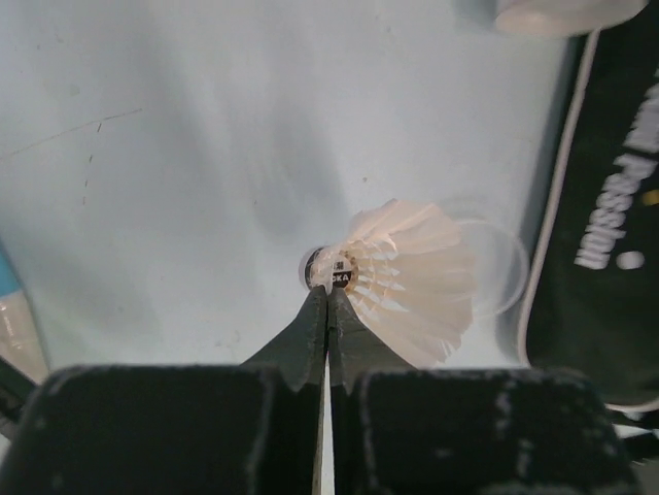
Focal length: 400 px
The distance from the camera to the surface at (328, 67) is 0.236 m.
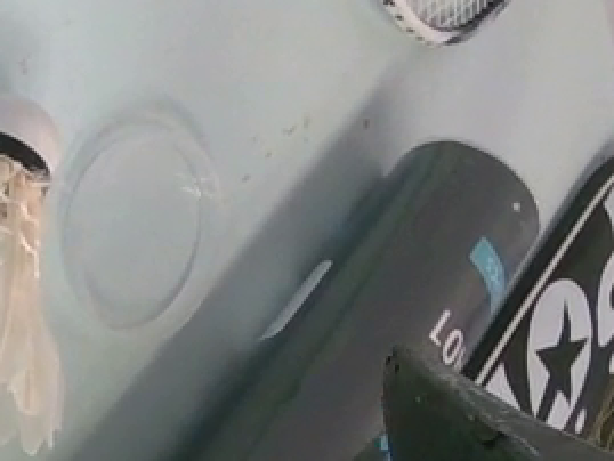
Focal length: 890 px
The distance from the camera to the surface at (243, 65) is 0.307 m.
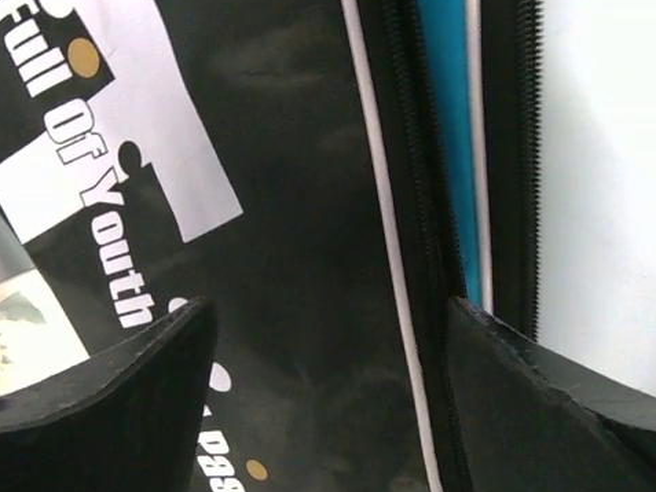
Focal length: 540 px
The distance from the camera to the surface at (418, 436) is 0.158 m.
